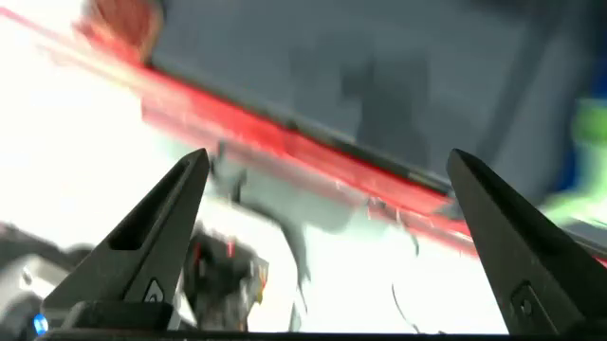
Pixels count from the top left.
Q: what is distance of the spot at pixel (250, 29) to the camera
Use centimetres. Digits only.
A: 24.7
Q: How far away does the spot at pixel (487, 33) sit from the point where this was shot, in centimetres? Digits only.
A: 22.6
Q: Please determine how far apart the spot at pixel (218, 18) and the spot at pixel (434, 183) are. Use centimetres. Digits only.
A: 21.3
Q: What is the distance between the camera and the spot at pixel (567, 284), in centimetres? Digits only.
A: 6.5
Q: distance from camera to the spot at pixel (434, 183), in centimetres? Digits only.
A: 22.5
